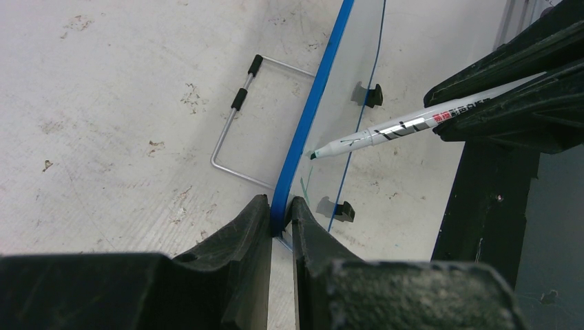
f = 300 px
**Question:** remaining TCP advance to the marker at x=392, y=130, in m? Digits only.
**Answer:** 0.029

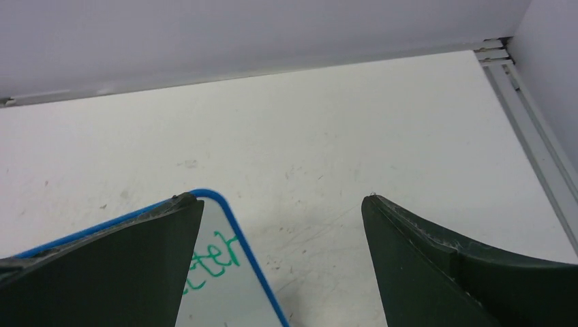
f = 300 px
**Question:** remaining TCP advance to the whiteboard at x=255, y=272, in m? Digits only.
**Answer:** 0.010

